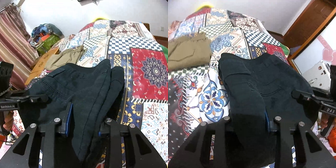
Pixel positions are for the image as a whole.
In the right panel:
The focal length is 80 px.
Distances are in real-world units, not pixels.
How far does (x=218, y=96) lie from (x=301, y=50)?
146.0cm

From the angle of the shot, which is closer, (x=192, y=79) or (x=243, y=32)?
(x=192, y=79)

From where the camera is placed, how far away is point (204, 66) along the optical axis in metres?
0.234

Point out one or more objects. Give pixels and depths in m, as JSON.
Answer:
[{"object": "patchwork bedspread", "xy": [211, 98], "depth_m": 0.172}]

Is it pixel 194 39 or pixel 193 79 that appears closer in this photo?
pixel 193 79

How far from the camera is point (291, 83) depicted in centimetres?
17.8

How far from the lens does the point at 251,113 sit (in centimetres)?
8.3

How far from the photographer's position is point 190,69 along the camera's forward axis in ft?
0.671

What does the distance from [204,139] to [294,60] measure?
160.8 centimetres

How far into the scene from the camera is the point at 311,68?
2.629 feet

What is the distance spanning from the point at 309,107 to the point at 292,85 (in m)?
0.069

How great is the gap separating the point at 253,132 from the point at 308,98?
0.423 feet

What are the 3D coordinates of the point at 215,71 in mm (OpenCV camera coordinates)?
(-104, -35, 207)

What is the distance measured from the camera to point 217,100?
0.566ft

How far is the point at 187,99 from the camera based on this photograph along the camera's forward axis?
0.164 meters

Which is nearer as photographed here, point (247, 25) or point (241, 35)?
point (241, 35)

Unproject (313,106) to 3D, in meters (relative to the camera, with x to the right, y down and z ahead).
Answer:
(0.124, 0.047, 0.120)

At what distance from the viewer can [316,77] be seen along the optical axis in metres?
0.715
